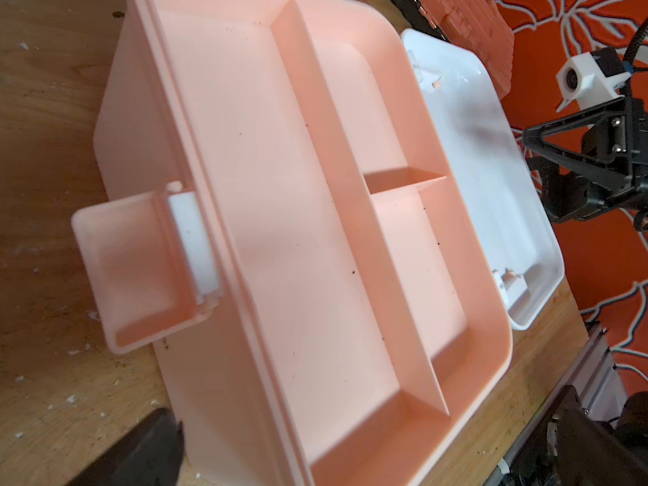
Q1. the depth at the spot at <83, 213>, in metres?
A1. 0.111 metres.

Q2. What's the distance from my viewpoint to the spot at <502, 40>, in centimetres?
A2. 55.8 centimetres.

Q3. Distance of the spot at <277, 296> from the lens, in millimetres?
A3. 160 millimetres.

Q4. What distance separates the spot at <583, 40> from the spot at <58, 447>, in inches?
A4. 31.6 inches.

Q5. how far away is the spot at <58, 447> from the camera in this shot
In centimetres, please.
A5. 19.8 centimetres.

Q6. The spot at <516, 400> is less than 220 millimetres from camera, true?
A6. No.

